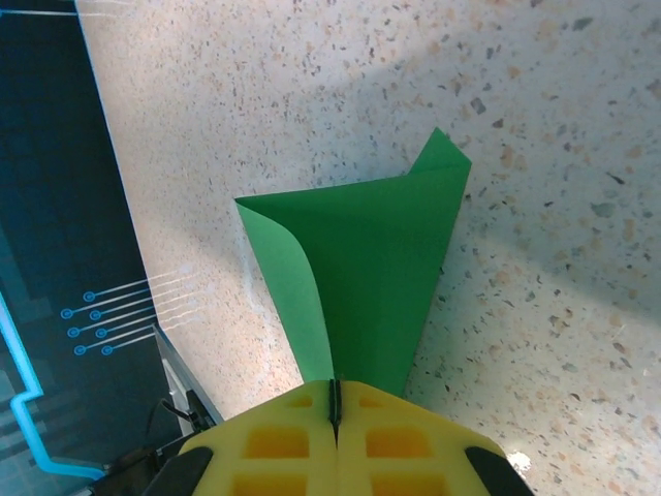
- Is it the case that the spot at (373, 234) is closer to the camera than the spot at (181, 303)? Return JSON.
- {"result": true}
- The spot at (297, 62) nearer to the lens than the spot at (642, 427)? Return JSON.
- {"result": false}
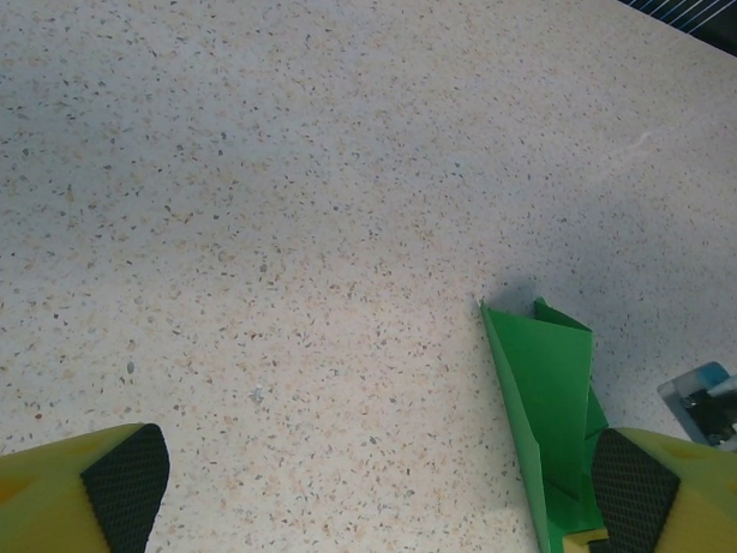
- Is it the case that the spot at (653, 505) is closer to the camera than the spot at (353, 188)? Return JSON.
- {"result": true}
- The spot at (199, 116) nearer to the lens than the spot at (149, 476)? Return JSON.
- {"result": false}
